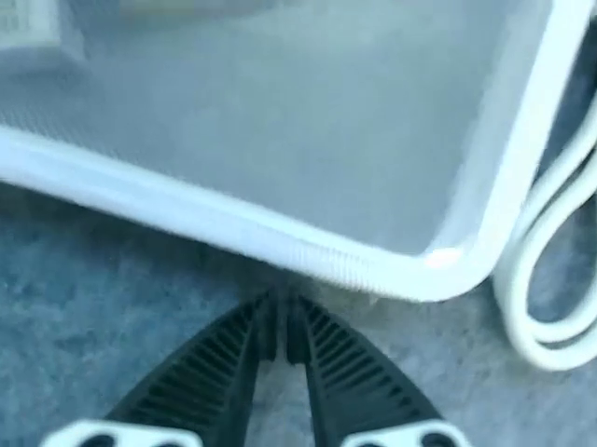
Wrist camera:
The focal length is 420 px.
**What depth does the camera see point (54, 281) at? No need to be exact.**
roughly 0.12m

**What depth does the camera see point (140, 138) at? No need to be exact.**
roughly 0.12m

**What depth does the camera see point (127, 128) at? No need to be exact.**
roughly 0.12m

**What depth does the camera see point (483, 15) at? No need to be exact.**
roughly 0.13m

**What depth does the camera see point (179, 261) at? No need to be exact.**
roughly 0.12m

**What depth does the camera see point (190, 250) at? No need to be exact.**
roughly 0.12m

